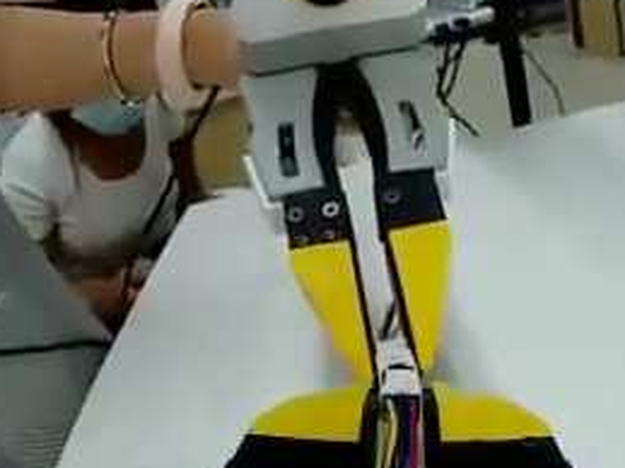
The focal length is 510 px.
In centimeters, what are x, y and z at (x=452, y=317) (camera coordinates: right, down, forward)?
(8.4, 5.2, 30.0)

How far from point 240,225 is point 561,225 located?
31.7 centimetres

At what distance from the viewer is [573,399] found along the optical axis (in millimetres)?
211

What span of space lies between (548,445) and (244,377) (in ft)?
0.786

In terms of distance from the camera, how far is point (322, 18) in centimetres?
17.7

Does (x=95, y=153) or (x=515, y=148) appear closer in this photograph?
(x=515, y=148)

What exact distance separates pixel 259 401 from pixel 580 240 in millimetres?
245

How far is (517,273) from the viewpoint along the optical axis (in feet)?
1.051

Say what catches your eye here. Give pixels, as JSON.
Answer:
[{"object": "bracelet", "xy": [174, 49]}]

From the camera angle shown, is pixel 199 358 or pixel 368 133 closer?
pixel 368 133

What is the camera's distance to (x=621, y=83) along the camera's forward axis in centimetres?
331.0

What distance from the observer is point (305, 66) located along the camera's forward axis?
203 millimetres

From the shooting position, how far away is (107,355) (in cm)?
35.3

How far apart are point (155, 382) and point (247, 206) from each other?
29.8 centimetres

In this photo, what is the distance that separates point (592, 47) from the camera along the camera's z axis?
4.290 meters

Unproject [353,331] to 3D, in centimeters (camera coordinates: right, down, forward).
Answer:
(1.2, 3.1, 15.9)

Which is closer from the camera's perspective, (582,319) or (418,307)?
(418,307)

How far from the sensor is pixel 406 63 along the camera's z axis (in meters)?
0.198
